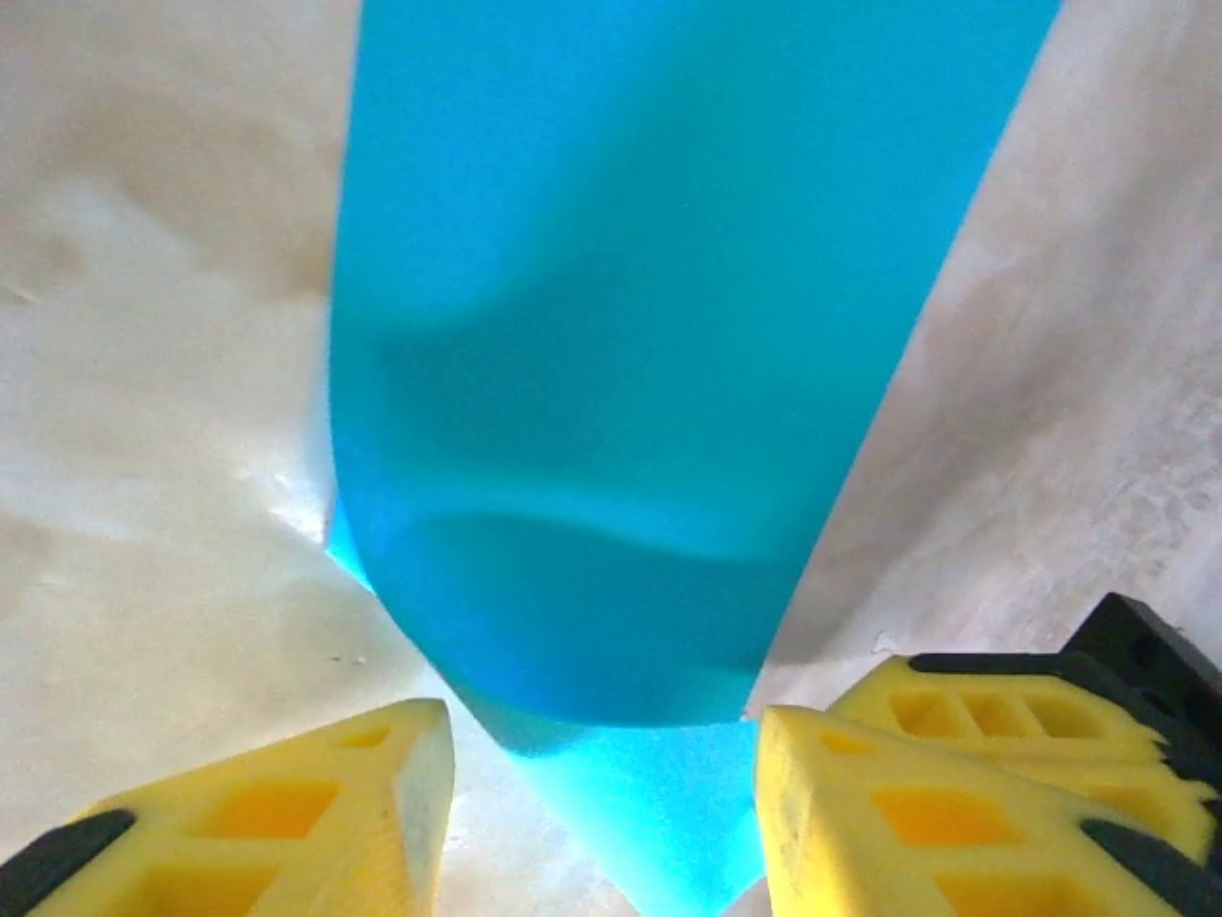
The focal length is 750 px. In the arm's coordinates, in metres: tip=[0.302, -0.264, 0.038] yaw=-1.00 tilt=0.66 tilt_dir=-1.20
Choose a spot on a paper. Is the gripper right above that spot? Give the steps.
Paper: at (631, 344)
Going straight down, the gripper lands at: (511, 634)
Gap right in the picture ≈ 0.020 m
Gap up in the picture ≈ 0.039 m
Picture right, in the arm's axes = (cos(yaw), sin(yaw)) = (cos(-1.00), sin(-1.00)) = (0.540, -0.841)
Picture up, in the arm's axes = (-sin(yaw), cos(yaw)) = (0.841, 0.540)
Move = gap right × picture right + gap up × picture up = 0.020 × (0.540, -0.841) + 0.039 × (0.841, 0.540) = (0.044, 0.004) m
Goal = tip + move = (0.302, -0.264) + (0.044, 0.004) = (0.346, -0.260) m
Length of the move = √(0.044² + 0.004²) = 0.044 m
Lined up (within 0.02 m)? 0.044 ≥ 0.02, so no
